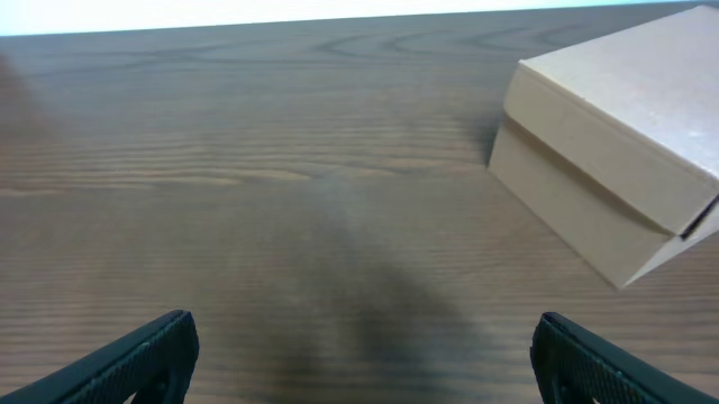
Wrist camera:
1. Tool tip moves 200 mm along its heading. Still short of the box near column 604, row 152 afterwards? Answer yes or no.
no
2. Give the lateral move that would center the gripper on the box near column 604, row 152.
right: 138 mm
